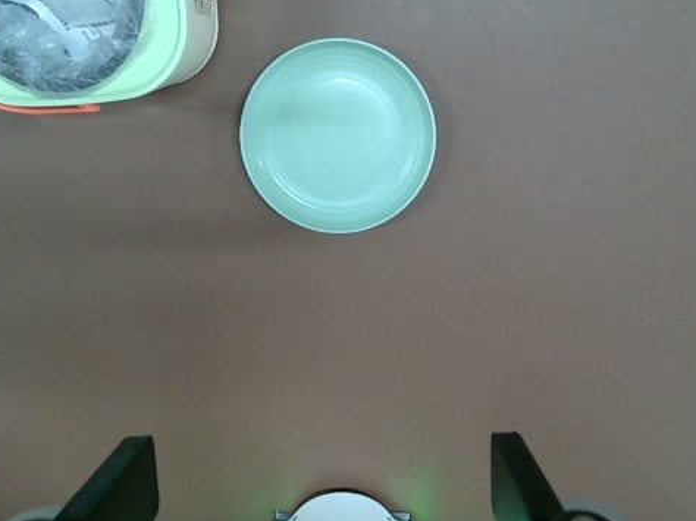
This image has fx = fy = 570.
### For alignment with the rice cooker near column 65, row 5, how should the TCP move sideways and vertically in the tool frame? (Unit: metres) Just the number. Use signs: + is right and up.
-0.199, 0.180

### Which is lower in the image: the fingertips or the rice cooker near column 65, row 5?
the fingertips

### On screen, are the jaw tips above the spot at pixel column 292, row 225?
no

